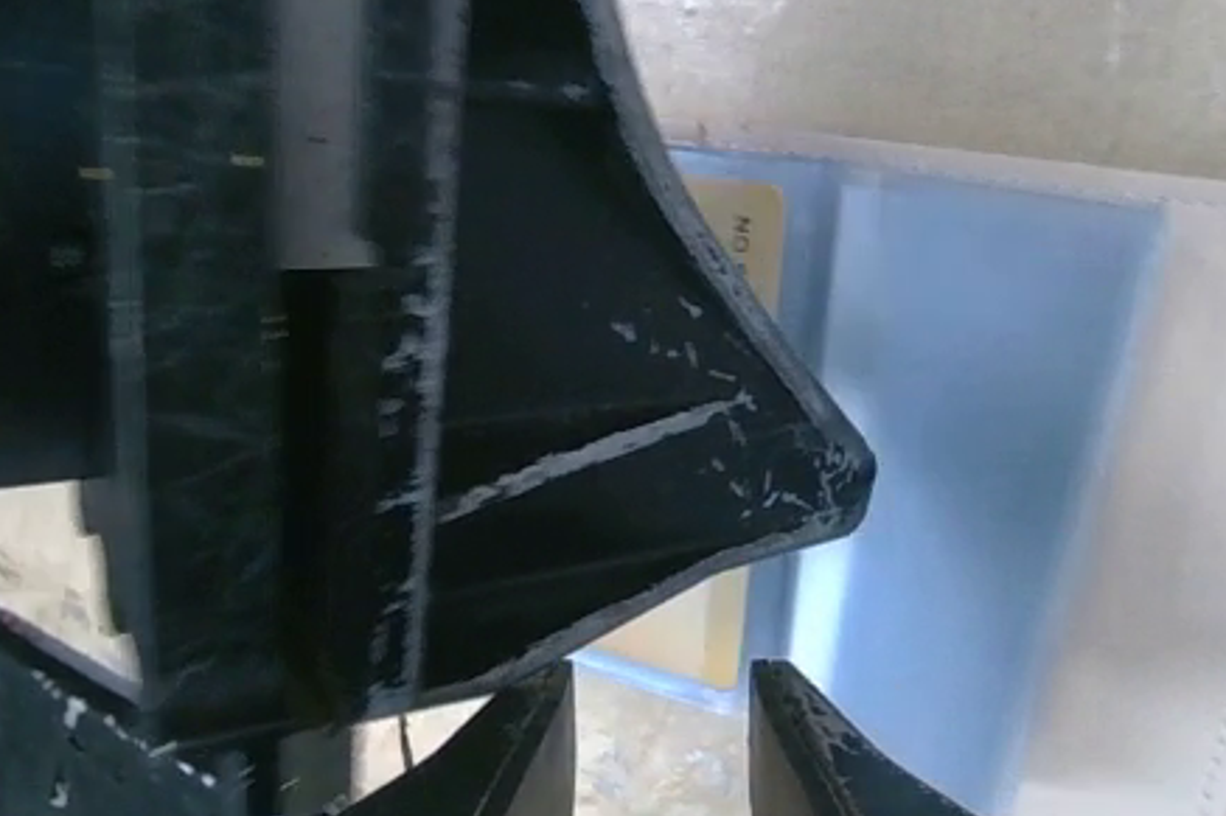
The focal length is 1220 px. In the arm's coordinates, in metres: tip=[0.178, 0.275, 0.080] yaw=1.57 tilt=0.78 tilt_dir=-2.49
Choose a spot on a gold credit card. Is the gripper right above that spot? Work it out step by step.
Gold credit card: at (685, 640)
Going straight down, the gripper lands at: (873, 559)
Offset right in the picture ≈ -0.036 m
Offset up in the picture ≈ -0.021 m
Picture right, in the arm's axes = (cos(yaw), sin(yaw)) = (cos(1.57), sin(1.57)) = (0.001, 1.000)
Picture up, in the arm's axes = (-sin(yaw), cos(yaw)) = (-1.000, 0.001)
Move = offset right × picture right + offset up × picture up = -0.036 × (0.001, 1.000) + (-0.021) × (-1.000, 0.001) = (0.021, -0.036) m
New position = tip + move = (0.178, 0.275) + (0.021, -0.036) = (0.199, 0.239) m
Length of the move = √(0.021² + (-0.036)²) = 0.042 m
Lined up (within 0.02 m)? 0.042 ≥ 0.02, so no
